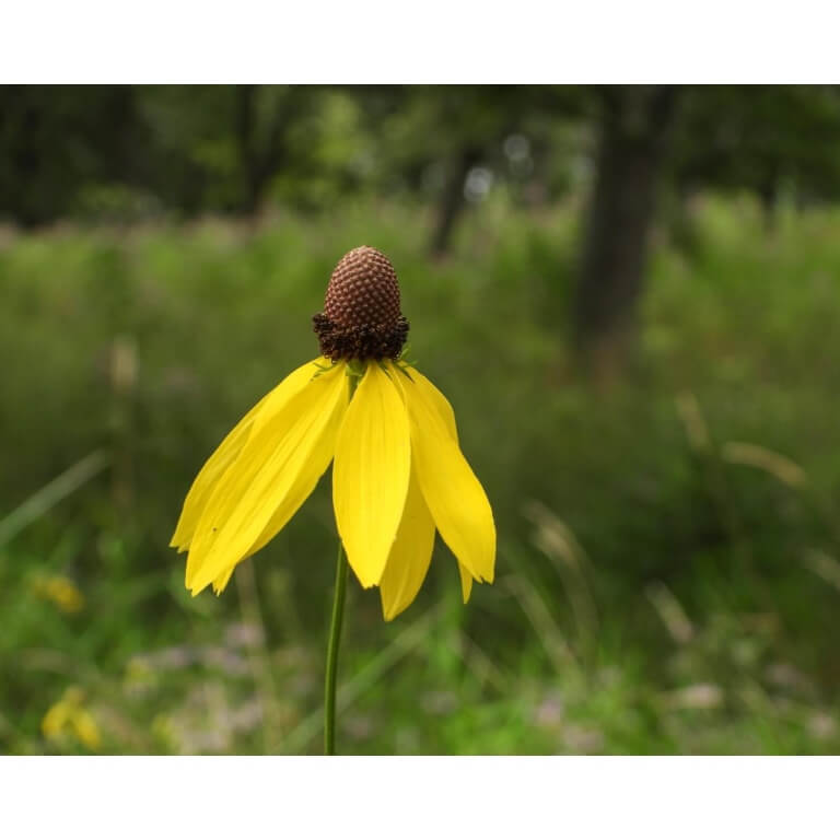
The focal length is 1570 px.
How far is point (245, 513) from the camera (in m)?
0.27
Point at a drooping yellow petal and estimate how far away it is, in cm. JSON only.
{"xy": [268, 475], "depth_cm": 27.4}
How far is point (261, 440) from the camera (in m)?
0.28
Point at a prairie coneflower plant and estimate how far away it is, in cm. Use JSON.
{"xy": [369, 462], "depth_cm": 26.9}
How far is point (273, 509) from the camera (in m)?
0.27
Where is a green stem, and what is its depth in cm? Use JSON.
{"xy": [334, 633], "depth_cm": 24.4}
